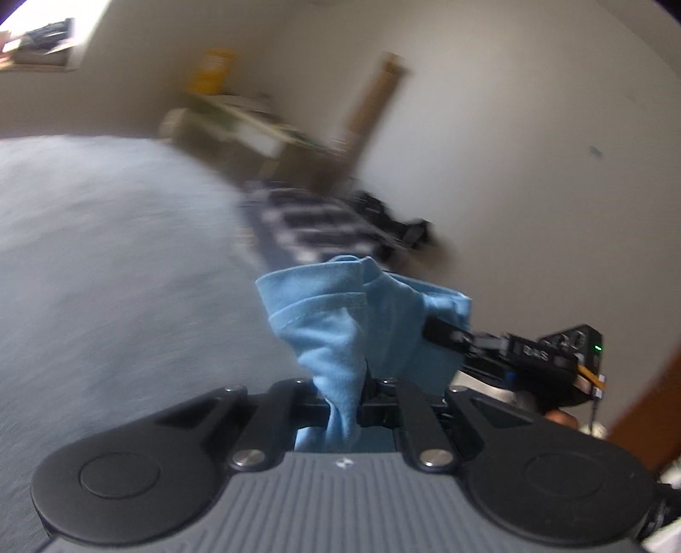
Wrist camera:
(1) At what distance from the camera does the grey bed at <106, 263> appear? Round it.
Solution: 40 cm
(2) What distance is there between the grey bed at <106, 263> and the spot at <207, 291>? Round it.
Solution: 18 cm
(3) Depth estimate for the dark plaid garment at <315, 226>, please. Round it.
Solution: 61 cm
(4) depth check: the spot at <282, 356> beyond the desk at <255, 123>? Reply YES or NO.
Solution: NO
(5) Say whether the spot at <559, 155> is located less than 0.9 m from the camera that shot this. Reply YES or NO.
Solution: NO
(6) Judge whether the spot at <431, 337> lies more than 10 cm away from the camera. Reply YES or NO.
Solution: YES
